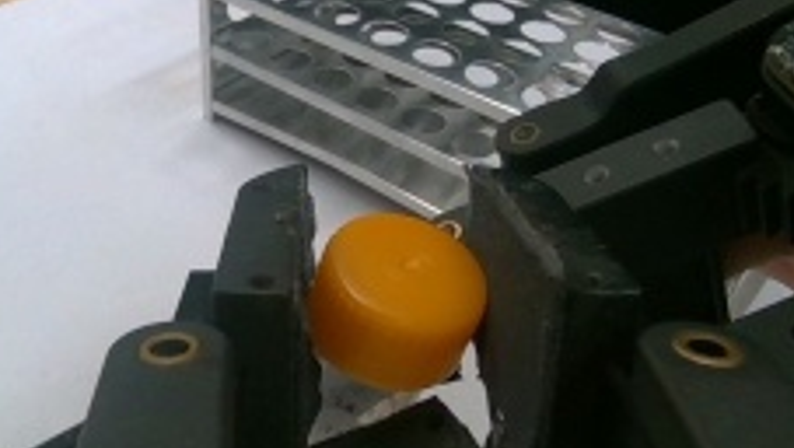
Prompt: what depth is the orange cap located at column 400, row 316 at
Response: Its depth is about 8.8 cm.

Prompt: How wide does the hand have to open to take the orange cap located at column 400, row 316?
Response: 2.0 cm or so.

